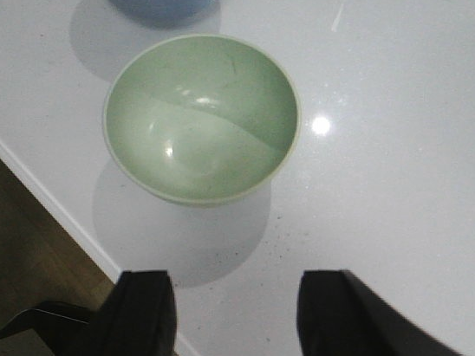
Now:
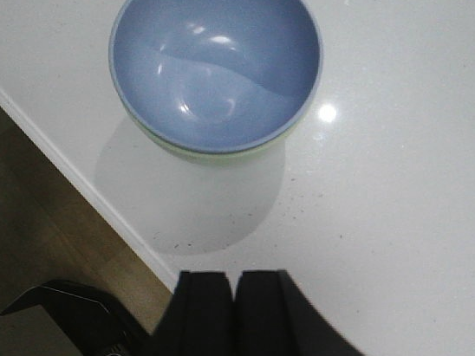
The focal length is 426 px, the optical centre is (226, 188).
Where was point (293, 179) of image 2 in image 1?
[278, 220]
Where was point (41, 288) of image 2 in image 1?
[33, 309]
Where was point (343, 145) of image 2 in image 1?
[327, 185]
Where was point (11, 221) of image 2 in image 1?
[4, 241]
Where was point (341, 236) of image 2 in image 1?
hidden
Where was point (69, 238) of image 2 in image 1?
[62, 258]
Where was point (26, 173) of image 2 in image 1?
[19, 193]
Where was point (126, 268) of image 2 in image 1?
hidden
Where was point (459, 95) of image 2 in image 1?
[440, 134]
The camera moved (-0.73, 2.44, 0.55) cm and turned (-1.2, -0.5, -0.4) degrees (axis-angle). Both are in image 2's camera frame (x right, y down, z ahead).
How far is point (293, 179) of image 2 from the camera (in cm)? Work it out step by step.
In image 1: (278, 220)
Lens distortion: small
With the camera's turn undone = (278, 220) rotated by (1.2, 0.5, 0.4) degrees = (282, 211)
Shift in y = 211 - 179 = 32 px
Pixels from centre = 211 - 188 = 23 px
Depth = (focal length * move down - pixels from centre * move ahead) / shift = (426 * 2.44 - 23 * 0.55) / 32 = (1039.44 - 12.65) / 32 = 1026.79 / 32 = 32.1 cm
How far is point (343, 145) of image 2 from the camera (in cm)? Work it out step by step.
In image 1: (327, 185)
Lens distortion: small
With the camera's turn undone = (327, 185) rotated by (1.2, 0.5, 0.4) degrees = (331, 177)
Shift in y = 177 - 145 = 32 px
Pixels from centre = 177 - 188 = -11 px
Depth = (focal length * move down - pixels from centre * move ahead) / shift = (426 * 2.44 - (-11) * 0.55) / 32 = (1039.44 - (-6.05)) / 32 = 1045.49 / 32 = 32.7 cm
